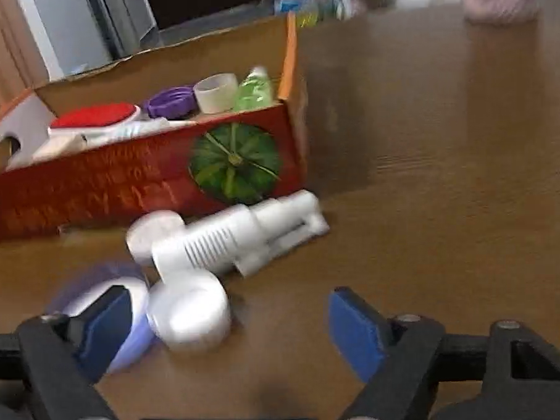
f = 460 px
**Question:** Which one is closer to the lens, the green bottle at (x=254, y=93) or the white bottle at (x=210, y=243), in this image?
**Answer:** the white bottle

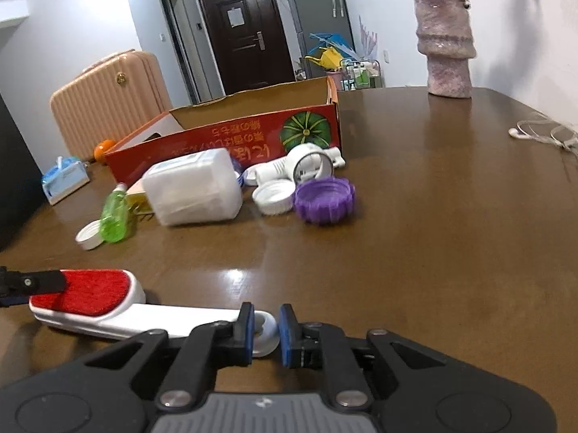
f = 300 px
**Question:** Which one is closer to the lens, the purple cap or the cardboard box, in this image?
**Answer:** the purple cap

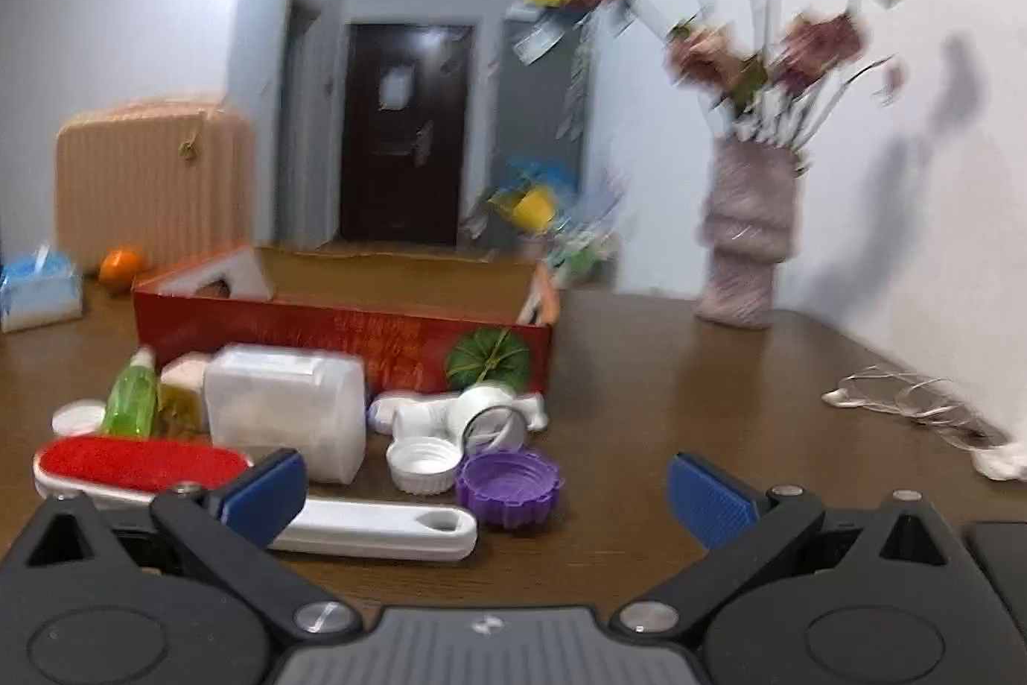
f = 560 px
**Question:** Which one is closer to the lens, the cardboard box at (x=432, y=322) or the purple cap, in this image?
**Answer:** the purple cap

